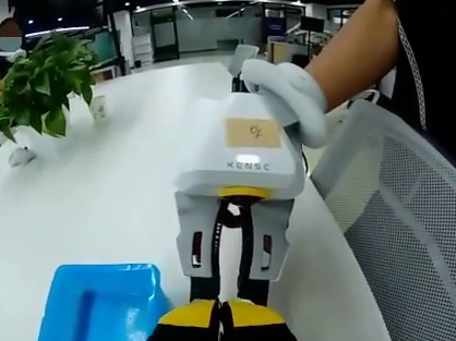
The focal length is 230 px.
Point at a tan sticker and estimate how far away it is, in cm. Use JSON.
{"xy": [244, 131], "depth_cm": 10.1}
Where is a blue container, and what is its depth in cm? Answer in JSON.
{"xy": [104, 309], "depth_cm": 21.3}
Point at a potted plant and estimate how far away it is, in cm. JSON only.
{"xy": [38, 84], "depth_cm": 34.1}
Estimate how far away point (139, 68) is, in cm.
555.6
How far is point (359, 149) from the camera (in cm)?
30.4
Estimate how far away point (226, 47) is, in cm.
558.2
